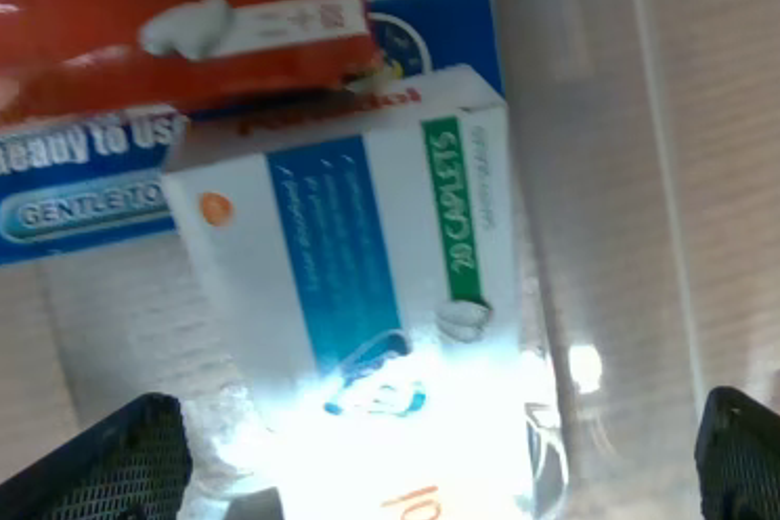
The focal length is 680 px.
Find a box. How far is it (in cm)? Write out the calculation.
Pixel: (344, 214)
Endpoints: (221, 334), (522, 310)
Apparent size = √((522 - 221)² + (334 - 310)²) = 302 px
Physical size ≈ 4.7 cm
Depth = focal length · physical size / apparent size = 680 · 4.7 / 302 = 10.6 cm
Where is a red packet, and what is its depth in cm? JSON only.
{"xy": [196, 34], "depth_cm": 9.3}
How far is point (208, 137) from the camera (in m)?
0.101
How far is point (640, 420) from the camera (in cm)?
17.9
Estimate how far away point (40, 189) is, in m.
0.119
